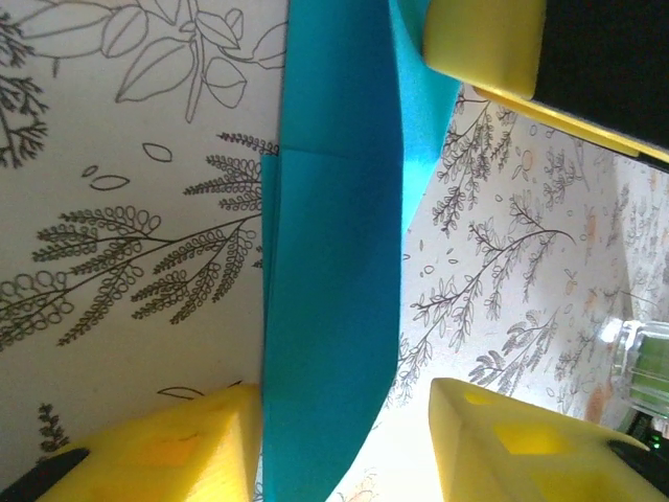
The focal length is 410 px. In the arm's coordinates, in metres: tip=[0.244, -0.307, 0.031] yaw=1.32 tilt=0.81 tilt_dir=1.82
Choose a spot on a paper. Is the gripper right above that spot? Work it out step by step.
Paper: at (335, 315)
Spot straight below the gripper: (344, 400)
Offset right in the image ≈ 0.000 m
Offset up in the image ≈ 0.019 m
Image right, in the arm's axes = (cos(yaw), sin(yaw)) = (cos(1.32), sin(1.32)) = (0.248, 0.969)
Image up, in the arm's axes = (-sin(yaw), cos(yaw)) = (-0.969, 0.248)
Move = offset right * image right + offset up * image up = 0.000 * (0.248, 0.969) + 0.019 * (-0.969, 0.248) = (-0.018, 0.005) m
Target = tip + move = (0.244, -0.307) + (-0.018, 0.005) = (0.226, -0.302) m
Length of the move = sqrt((-0.018)^2 + 0.005^2) = 0.019 m
Lined up (within 0.02 m)? 0.019 < 0.02, so yes
